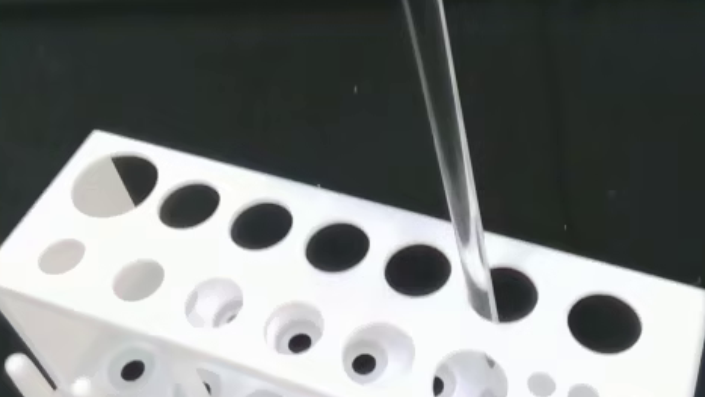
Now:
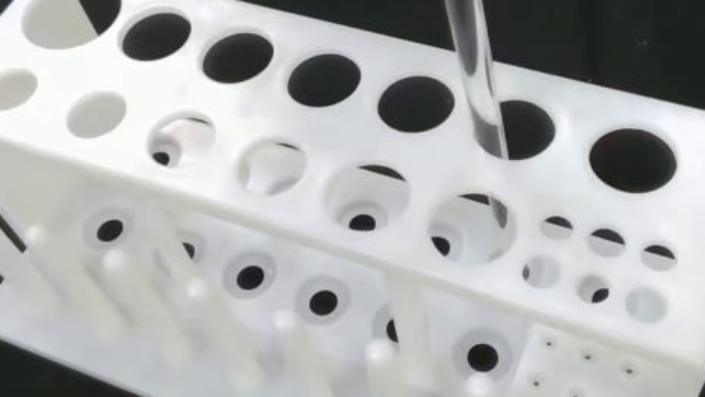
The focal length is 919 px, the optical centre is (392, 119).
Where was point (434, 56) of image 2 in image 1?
[432, 226]
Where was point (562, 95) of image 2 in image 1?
[543, 263]
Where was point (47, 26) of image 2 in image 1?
[90, 193]
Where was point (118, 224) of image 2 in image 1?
[140, 364]
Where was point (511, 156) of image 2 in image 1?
[500, 318]
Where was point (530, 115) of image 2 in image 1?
[516, 280]
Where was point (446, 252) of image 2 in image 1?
[441, 392]
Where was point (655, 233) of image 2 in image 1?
[624, 390]
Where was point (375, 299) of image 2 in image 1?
out of view
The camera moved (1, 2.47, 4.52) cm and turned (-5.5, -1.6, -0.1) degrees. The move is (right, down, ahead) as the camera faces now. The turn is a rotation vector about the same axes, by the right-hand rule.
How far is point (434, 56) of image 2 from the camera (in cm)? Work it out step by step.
In image 1: (432, 226)
Lens distortion: small
With the camera's turn undone = (432, 226) rotated by (5.5, 1.6, 0.1) degrees = (457, 137)
Parallax in y = 137 - 56 = 81 px
Pixels from centre = 137 - 119 = 18 px
Depth = (focal length × move down - pixels from centre × move ahead) / parallax = (919 × 2.47 - 18 × 4.52) / 81 = (2269.93 - 81.36) / 81 = 2188.57 / 81 = 27.0 cm
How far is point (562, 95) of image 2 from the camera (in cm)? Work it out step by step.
In image 1: (543, 263)
Lens distortion: small
With the camera's turn undone = (543, 263) rotated by (5.5, 1.6, 0.1) degrees = (568, 174)
Parallax in y = 174 - 95 = 79 px
Pixels from centre = 174 - 119 = 55 px
Depth = (focal length × move down - pixels from centre × move ahead) / parallax = (919 × 2.47 - 55 × 4.52) / 79 = (2269.93 - 248.6) / 79 = 2021.33 / 79 = 25.6 cm
